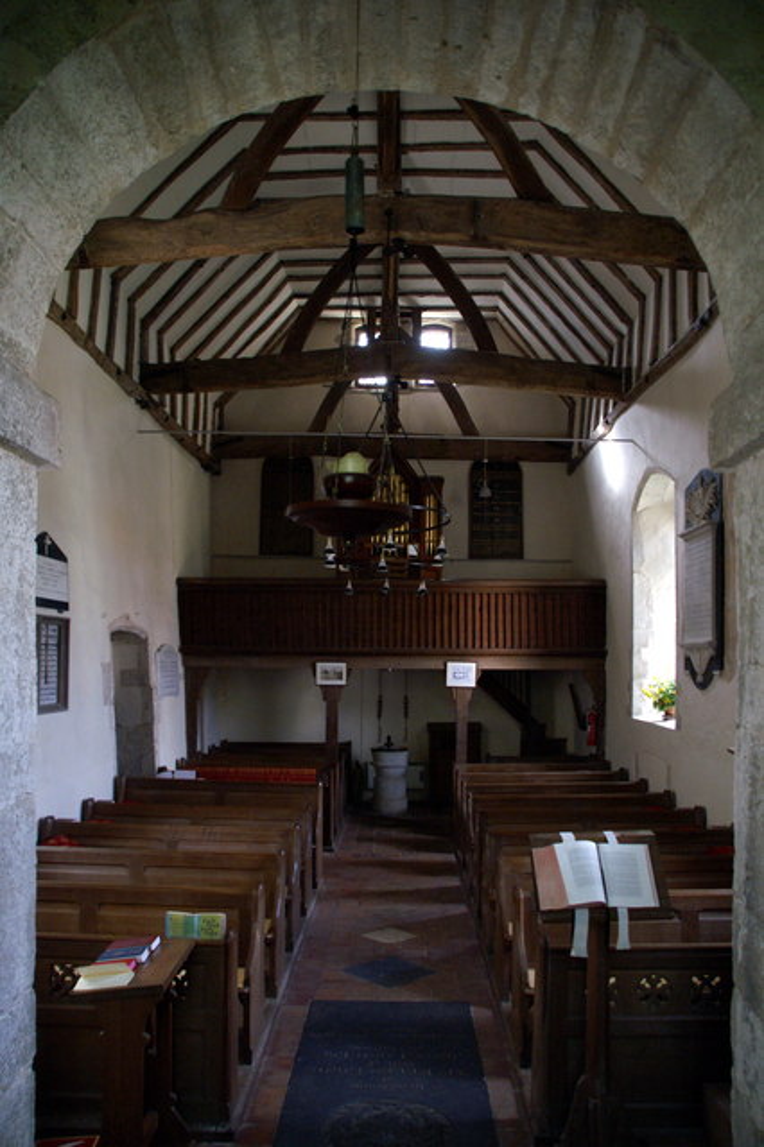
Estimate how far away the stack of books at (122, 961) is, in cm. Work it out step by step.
Edge pixels: (79, 993), (159, 936)
True size: about 39.2 cm
Size in the image = sqrt((159 - 79)^2 + (993 - 936)^2) = 98 px
Focal length: about 900 px
Depth = focal length * true size / size in the image = 900 * 39.2 / 98 = 360.0 cm
